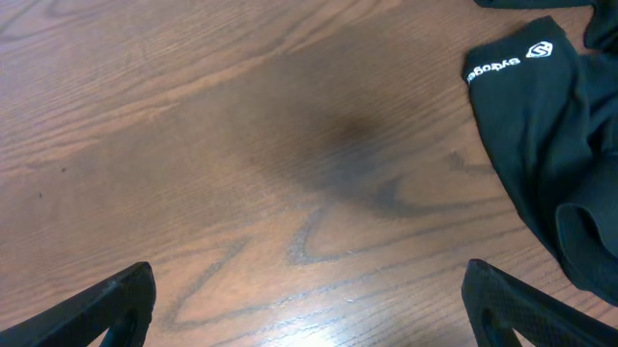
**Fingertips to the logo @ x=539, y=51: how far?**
12.2 in

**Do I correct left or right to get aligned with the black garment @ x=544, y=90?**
right

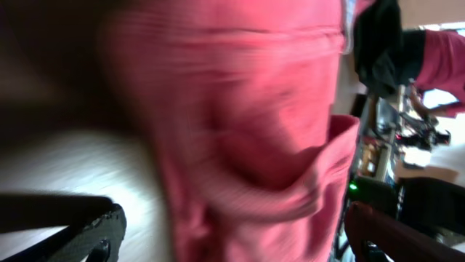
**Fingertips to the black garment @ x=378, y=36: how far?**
15.3 in

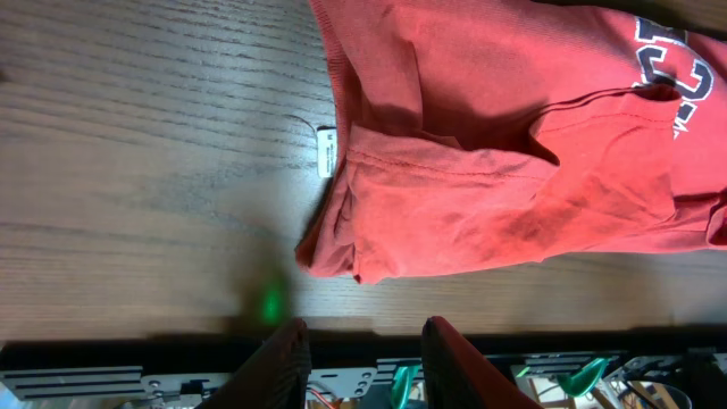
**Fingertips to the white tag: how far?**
4.9 in

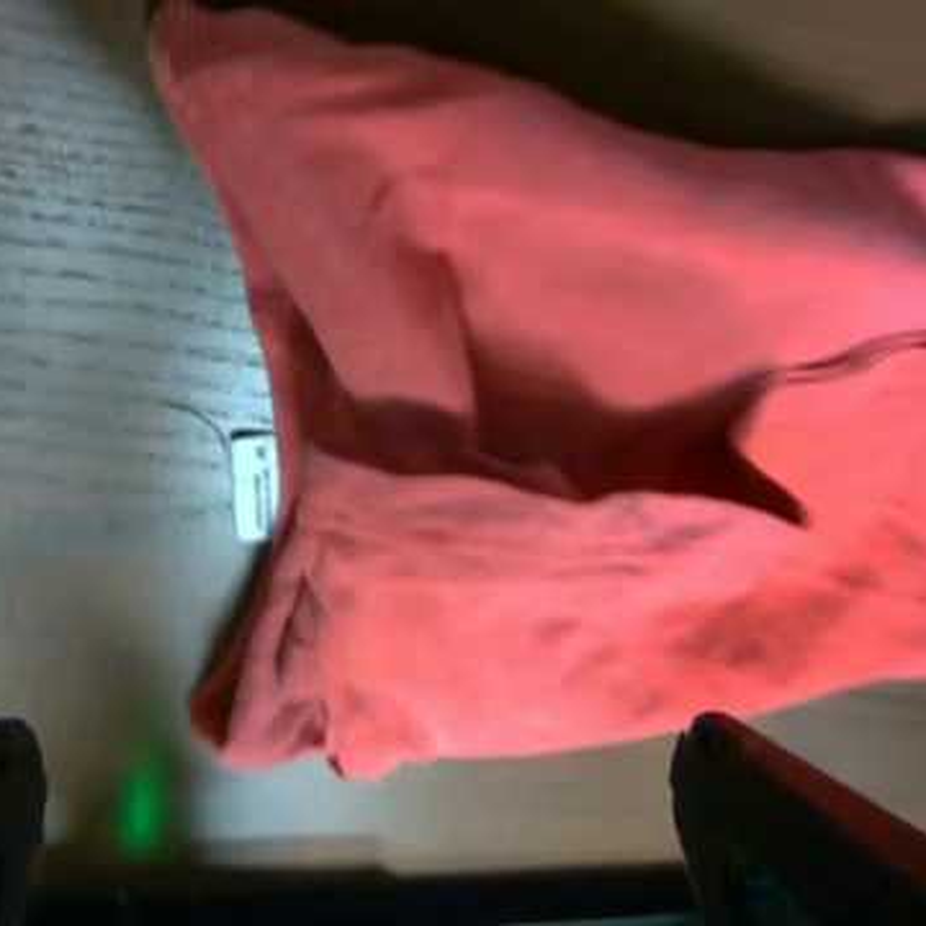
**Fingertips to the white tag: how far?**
4.2 in

